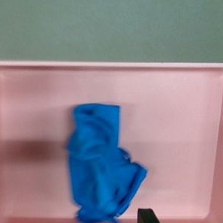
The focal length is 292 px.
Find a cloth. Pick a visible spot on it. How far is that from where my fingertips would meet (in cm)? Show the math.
Where the fingertips would meet: pixel (51, 214), depth ~ 16.4 cm
Cloth: pixel (100, 164), depth ~ 33.9 cm
Ahead = object depth - fingertip depth = 33.9 - 16.4 = 17.5 cm
Right of the fingertips ~ 4.6 cm
Down from the fingertips ~ 0.5 cm
Straight-line distance = sqrt(ahead**2 + right**2 + down**2) = sqrt(17.5**2 + 4.6**2 + 0.5**2) = 18.1 cm
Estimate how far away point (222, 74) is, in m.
0.369
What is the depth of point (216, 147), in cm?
39.1
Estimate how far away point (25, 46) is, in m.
0.367
